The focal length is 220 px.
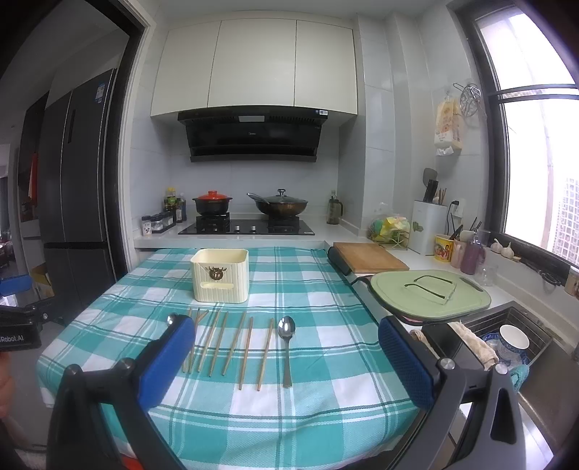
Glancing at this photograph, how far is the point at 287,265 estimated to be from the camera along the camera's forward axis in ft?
2.952

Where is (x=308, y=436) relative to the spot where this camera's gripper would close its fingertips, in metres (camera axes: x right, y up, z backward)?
(0.031, -0.231, -0.105)

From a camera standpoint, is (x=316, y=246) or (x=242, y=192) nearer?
(x=316, y=246)

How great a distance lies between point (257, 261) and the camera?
91.8 centimetres

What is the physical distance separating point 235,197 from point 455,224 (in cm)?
137.4

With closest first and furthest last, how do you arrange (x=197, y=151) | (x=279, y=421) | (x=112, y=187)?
(x=279, y=421) < (x=112, y=187) < (x=197, y=151)

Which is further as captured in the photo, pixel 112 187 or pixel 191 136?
pixel 191 136

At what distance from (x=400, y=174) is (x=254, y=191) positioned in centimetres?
97.4

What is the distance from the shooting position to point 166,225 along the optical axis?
1.215 m

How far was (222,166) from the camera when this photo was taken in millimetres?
1456

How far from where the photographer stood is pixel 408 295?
504 millimetres

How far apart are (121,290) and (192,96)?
1.079m

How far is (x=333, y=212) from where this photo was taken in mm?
1474

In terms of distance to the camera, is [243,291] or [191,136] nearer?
[243,291]

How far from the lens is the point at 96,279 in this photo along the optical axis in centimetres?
97.1

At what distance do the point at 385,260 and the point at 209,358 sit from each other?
0.655 metres

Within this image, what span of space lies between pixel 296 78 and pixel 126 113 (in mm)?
940

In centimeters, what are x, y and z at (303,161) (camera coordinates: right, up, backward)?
(12.9, 63.1, -148.5)

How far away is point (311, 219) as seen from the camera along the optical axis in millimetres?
1597

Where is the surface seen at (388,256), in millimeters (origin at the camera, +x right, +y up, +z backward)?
(395, -24, -791)

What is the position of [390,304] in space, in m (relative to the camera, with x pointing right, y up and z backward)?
(0.244, -0.128, -0.468)

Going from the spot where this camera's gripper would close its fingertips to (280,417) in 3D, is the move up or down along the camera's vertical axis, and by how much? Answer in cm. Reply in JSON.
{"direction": "down", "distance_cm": 22.0}

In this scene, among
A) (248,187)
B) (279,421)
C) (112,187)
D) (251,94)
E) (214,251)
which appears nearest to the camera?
(279,421)

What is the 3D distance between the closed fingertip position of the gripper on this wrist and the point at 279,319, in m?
0.437

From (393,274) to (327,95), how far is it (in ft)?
3.418

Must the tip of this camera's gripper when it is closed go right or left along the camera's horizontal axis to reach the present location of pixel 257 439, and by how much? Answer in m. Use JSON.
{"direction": "left", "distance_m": 0.041}

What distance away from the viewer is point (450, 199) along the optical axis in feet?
2.675
